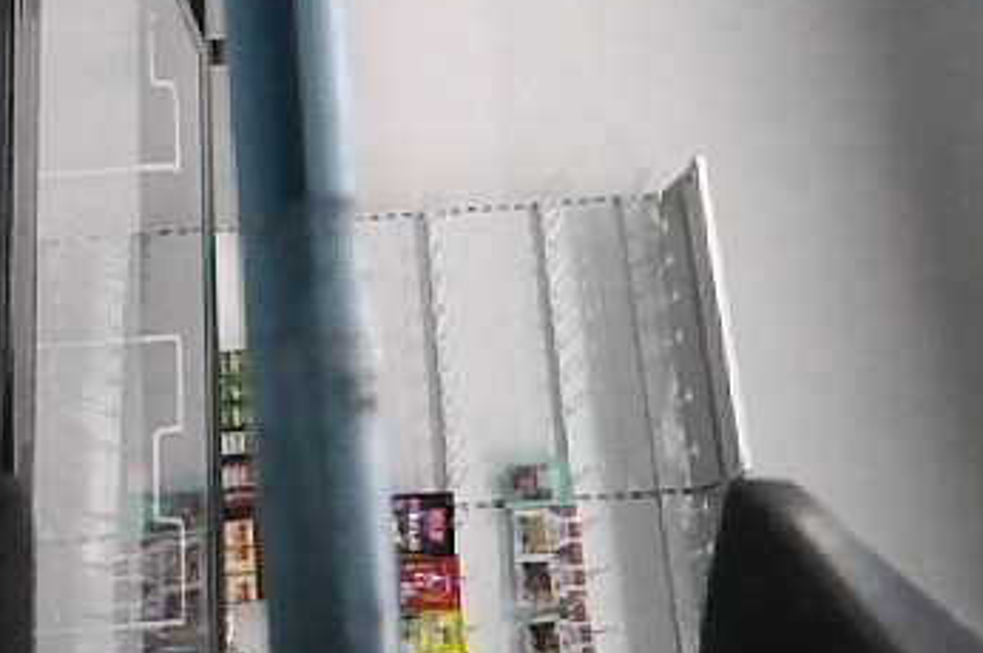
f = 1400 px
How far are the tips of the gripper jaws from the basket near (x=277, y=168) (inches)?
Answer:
1.6
